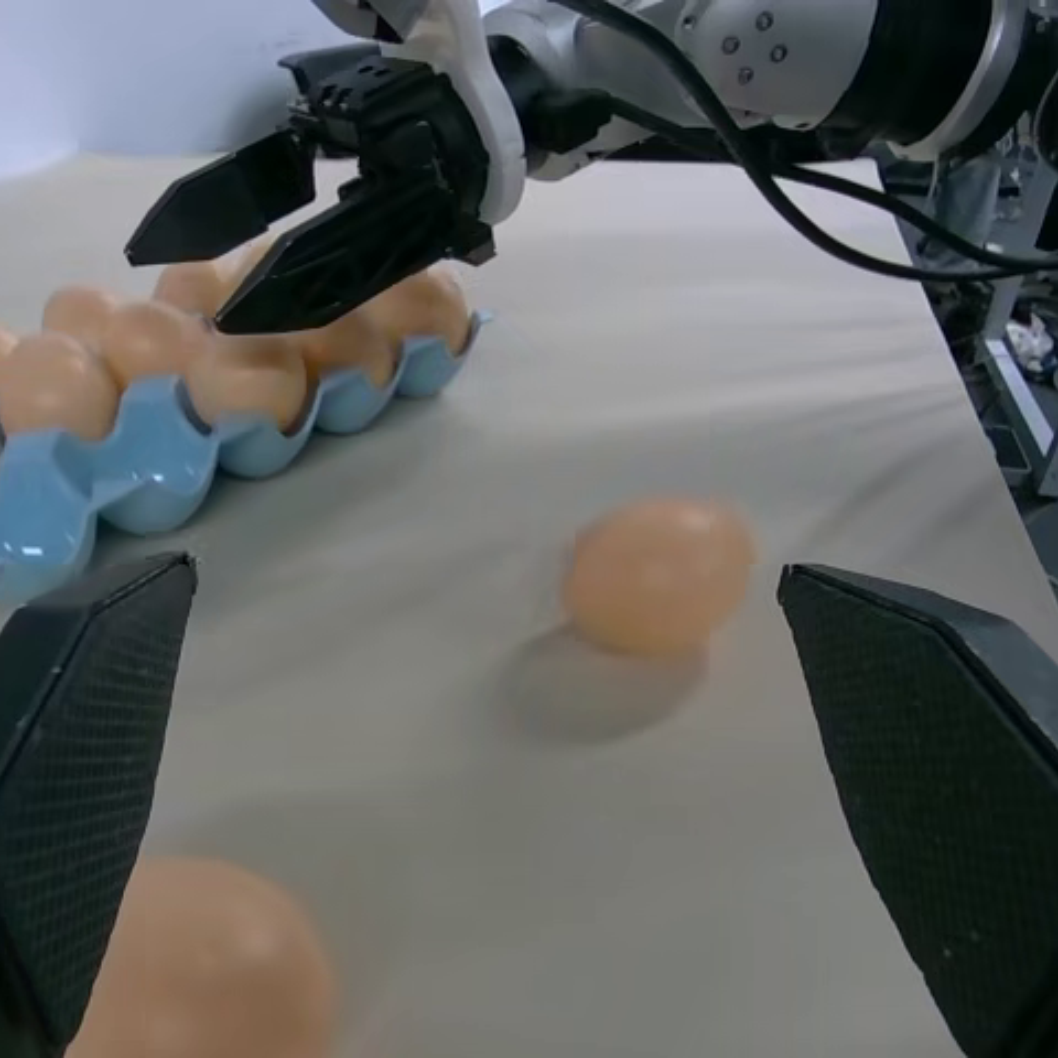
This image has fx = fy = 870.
Is the egg at (660, 574)'s width under 0.03 m? Answer: No
How far off is the egg at (660, 574) from whoever took this picture? Answer: ~0.201 m
